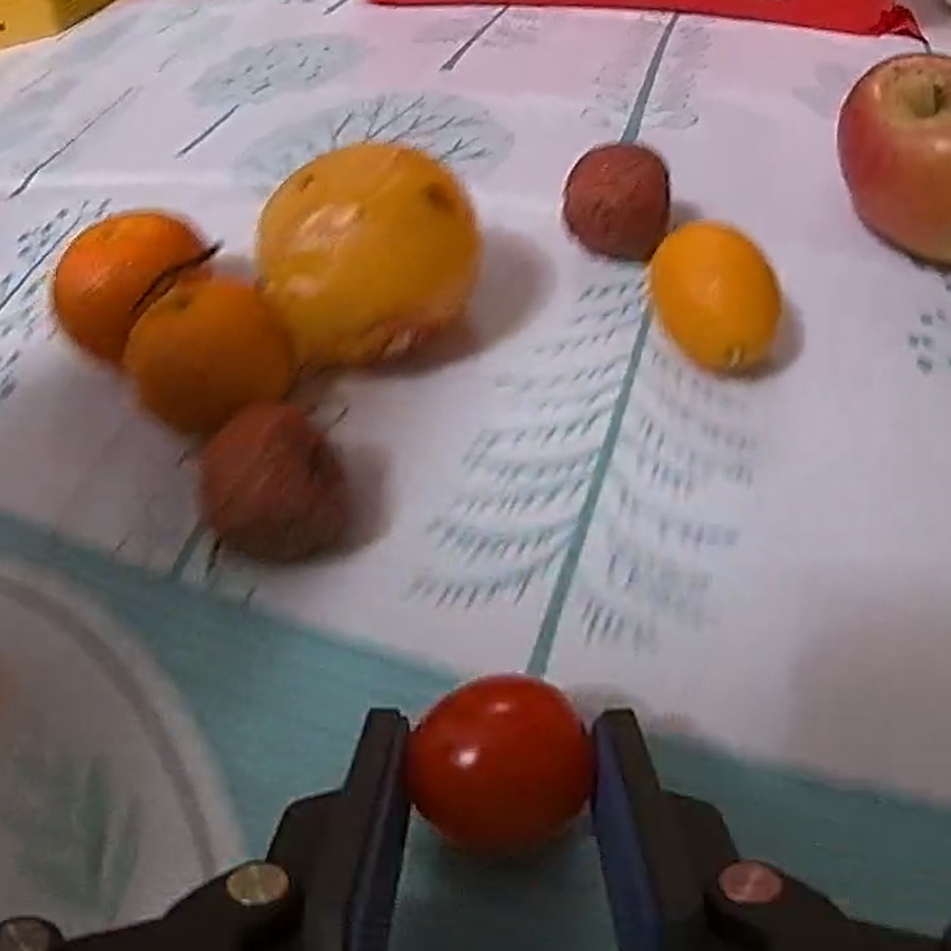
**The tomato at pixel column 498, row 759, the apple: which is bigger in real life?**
apple

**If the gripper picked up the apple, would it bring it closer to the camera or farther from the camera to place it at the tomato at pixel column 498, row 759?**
closer

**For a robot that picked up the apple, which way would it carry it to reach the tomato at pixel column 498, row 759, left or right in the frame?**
left

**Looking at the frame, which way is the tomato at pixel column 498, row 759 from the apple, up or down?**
down

